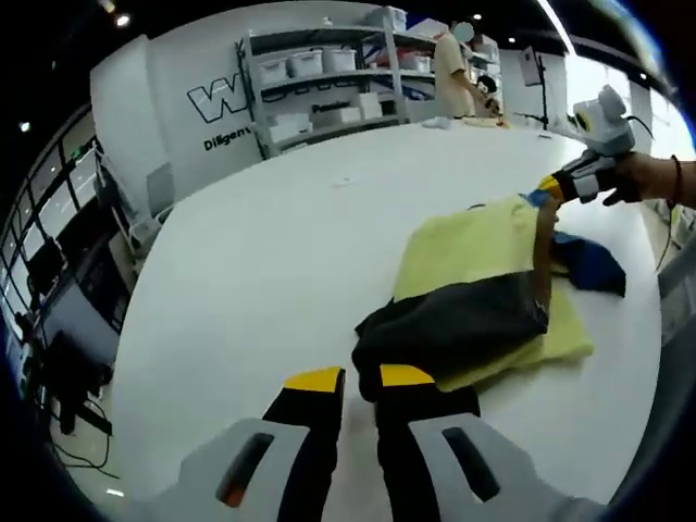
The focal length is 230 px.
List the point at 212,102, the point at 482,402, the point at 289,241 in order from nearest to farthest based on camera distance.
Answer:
the point at 482,402 → the point at 289,241 → the point at 212,102

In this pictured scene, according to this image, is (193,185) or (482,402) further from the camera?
(193,185)

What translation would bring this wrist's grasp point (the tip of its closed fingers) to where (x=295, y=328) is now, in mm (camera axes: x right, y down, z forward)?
(-41, 1, 42)

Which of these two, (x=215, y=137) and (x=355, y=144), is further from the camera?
(x=215, y=137)

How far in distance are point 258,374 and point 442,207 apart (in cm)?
30.6

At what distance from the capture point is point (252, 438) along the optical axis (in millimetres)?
47

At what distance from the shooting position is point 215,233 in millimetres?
273

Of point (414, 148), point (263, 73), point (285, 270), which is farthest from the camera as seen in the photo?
point (263, 73)

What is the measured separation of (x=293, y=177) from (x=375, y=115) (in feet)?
6.970

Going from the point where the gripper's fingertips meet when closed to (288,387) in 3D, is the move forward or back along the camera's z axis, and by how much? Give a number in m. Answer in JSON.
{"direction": "back", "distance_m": 0.044}

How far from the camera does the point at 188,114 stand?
1481 mm

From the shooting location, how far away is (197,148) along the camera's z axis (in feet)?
5.687

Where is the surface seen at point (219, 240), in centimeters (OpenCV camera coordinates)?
(-17.1, -2.6, 25.9)

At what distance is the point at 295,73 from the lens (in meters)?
1.395

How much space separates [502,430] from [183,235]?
0.421 m

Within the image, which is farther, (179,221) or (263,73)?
(263,73)

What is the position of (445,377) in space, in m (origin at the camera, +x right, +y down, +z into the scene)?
(0.047, 0.060, 0.101)

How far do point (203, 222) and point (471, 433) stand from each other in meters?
0.382

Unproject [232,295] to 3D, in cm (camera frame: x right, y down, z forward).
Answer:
(-11.2, 3.2, 19.1)

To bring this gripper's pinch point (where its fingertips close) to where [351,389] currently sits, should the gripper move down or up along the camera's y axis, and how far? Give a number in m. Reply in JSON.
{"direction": "down", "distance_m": 0.031}

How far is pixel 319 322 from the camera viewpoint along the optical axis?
0.171 meters

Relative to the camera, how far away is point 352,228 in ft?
0.879

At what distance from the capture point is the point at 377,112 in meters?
2.024

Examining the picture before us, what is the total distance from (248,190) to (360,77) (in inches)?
95.37

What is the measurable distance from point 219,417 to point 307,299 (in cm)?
11.9

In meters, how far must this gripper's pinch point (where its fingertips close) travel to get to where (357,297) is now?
0.069

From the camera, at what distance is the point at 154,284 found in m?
0.199
